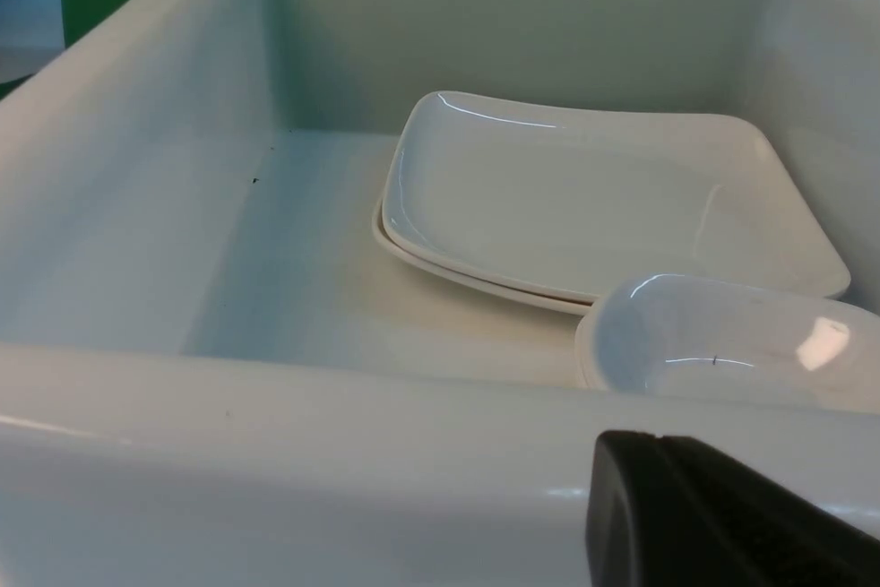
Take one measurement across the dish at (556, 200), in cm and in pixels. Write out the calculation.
Physical size ~ 23.6 cm
Opposite edges: (387, 185), (817, 223)
Size in the image = sqrt((817 - 387)**2 + (223 - 185)**2) = 432 px
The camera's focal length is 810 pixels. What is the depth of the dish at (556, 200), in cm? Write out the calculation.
Depth = focal length * physical size / size in the image = 810 * 23.6 / 432 = 44.2 cm
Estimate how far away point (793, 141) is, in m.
0.497
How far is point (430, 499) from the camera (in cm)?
11.7
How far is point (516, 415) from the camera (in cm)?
13.2
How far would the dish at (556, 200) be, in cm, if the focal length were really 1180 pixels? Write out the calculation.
Depth = focal length * physical size / size in the image = 1180 * 23.6 / 432 = 64.5 cm
